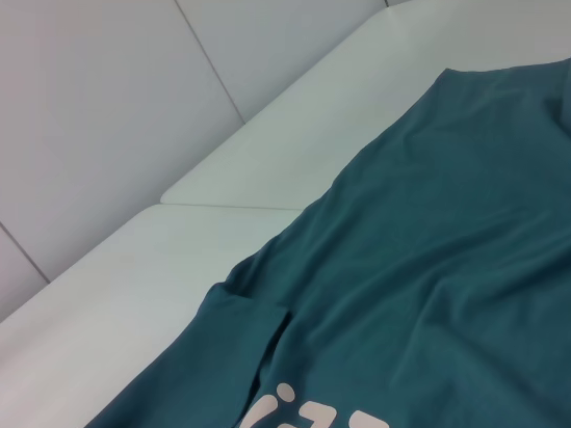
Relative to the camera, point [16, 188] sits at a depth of 33.0 inches.
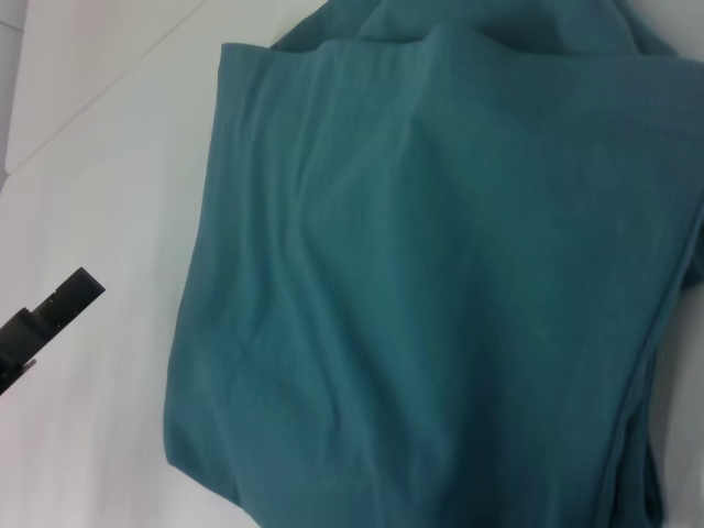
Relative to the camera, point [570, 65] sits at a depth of 7.8 inches.
